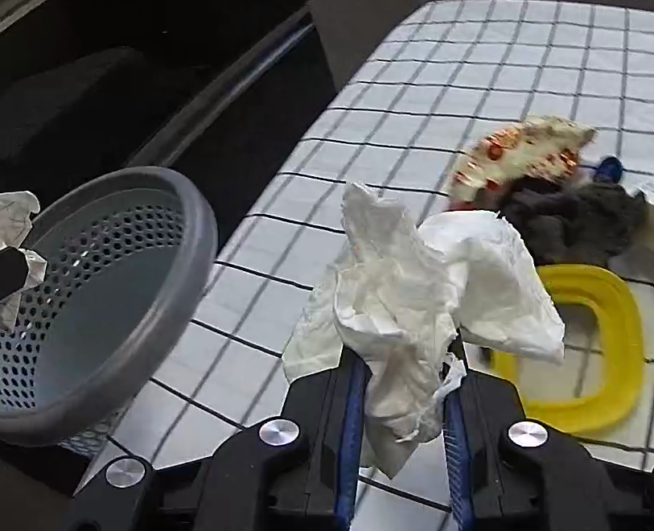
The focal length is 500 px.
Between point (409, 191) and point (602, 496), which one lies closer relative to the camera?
point (602, 496)

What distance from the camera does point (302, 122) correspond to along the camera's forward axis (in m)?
0.929

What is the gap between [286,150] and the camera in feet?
2.965

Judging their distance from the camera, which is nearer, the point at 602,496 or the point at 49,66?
the point at 602,496

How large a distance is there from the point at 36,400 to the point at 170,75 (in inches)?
18.22

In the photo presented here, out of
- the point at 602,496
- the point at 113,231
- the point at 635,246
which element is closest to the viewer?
the point at 602,496

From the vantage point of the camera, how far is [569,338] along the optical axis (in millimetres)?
224

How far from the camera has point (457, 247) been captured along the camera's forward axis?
121 millimetres

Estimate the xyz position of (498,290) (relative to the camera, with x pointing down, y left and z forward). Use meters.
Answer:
(0.007, -0.044, 0.123)

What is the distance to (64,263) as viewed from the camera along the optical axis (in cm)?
47.1

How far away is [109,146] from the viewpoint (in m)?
0.587

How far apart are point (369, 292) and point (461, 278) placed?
0.076ft

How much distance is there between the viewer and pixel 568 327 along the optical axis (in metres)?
0.228

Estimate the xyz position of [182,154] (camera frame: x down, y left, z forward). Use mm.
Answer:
(-160, 218, 699)

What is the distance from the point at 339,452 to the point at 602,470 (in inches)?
1.73

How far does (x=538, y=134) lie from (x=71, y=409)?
0.336 meters

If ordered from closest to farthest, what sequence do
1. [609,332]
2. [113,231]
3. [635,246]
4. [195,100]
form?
[609,332], [635,246], [113,231], [195,100]

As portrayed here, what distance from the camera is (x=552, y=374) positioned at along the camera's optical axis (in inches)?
8.51

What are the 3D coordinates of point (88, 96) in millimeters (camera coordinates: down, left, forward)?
(-200, 305, 542)

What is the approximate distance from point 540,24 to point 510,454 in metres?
0.504

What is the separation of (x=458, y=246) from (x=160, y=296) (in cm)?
23.3

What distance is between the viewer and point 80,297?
19.34 inches

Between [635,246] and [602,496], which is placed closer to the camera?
[602,496]
